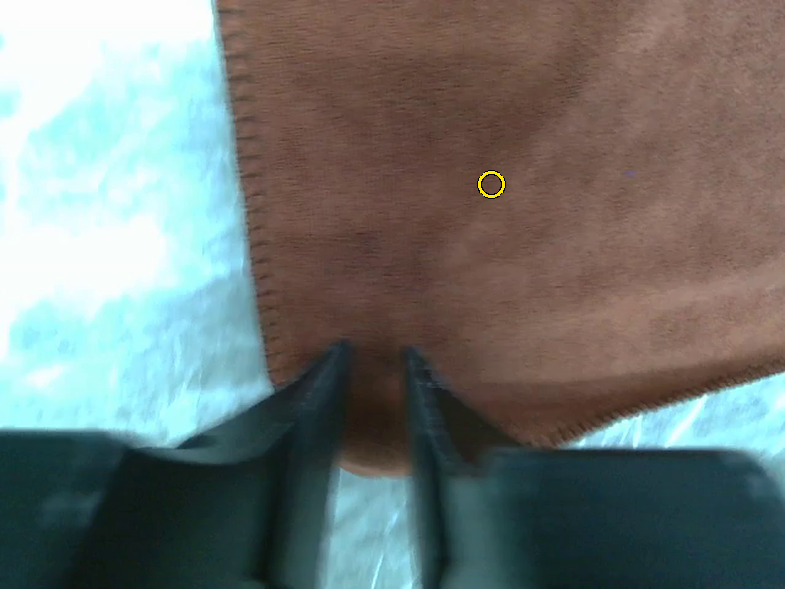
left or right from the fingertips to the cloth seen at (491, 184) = right
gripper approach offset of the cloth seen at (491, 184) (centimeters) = 3.6
